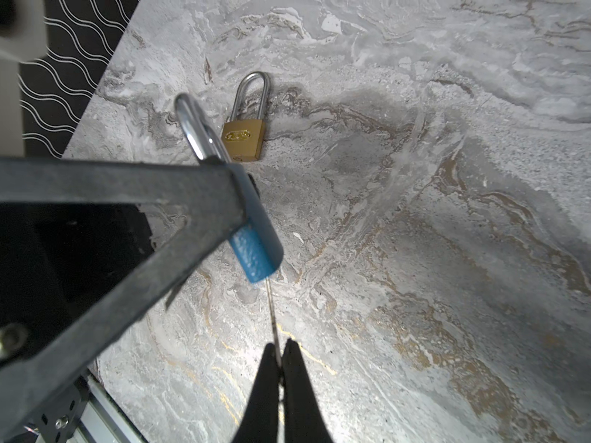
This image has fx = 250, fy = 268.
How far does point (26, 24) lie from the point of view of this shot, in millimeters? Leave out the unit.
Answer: 84
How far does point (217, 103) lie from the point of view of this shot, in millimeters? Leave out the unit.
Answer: 335
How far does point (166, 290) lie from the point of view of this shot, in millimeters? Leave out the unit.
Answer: 65
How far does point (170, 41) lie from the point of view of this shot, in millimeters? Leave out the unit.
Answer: 413
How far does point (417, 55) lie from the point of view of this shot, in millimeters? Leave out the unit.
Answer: 251
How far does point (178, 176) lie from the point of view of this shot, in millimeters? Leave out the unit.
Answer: 62
